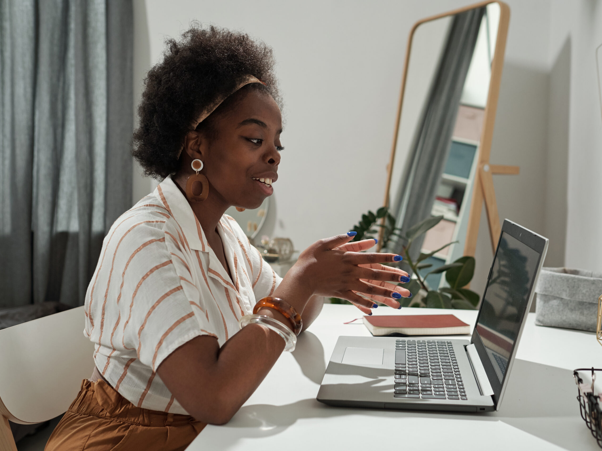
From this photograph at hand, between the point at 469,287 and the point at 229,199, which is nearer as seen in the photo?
the point at 229,199

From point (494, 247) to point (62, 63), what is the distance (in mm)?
2345

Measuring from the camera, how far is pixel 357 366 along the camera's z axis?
0.80m

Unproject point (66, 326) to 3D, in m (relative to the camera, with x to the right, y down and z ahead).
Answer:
(-0.50, 0.21, 1.01)

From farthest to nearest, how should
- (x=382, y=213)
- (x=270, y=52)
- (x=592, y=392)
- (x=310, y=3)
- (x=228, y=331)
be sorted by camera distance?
(x=310, y=3), (x=382, y=213), (x=270, y=52), (x=228, y=331), (x=592, y=392)

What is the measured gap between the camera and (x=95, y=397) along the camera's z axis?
810 millimetres

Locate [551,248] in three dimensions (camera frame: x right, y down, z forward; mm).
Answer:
(1086, 99, 2077)

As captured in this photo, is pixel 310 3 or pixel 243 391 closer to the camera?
pixel 243 391

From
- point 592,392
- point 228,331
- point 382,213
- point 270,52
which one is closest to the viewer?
point 592,392

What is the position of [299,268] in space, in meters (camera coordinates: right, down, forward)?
(0.00, 0.07, 0.81)

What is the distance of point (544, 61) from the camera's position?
2.20 meters

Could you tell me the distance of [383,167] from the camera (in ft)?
8.01

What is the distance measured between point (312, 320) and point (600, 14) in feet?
4.40

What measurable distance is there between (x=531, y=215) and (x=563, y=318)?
52.2 inches

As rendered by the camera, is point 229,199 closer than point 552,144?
Yes

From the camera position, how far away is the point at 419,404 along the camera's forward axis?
0.64 m

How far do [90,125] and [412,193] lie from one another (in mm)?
1751

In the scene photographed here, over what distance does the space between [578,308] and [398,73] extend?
1.66 m

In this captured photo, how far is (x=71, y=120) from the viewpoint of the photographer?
2.58 m

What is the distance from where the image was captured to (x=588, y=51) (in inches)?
63.8

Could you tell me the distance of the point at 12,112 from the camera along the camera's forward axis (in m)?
2.47

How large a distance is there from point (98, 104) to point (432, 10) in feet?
5.89

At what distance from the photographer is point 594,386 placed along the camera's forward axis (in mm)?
661
